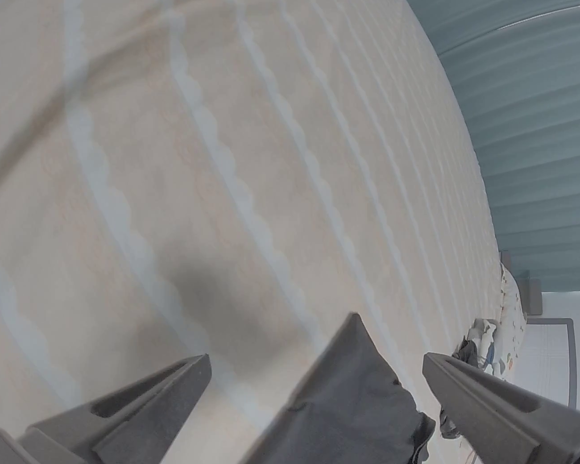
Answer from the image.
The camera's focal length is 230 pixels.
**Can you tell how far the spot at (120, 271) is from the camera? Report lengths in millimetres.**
109 mm

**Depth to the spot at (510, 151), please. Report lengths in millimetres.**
924 mm

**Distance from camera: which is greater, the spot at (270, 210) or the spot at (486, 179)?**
The spot at (486, 179)

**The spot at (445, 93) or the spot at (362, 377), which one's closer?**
The spot at (362, 377)

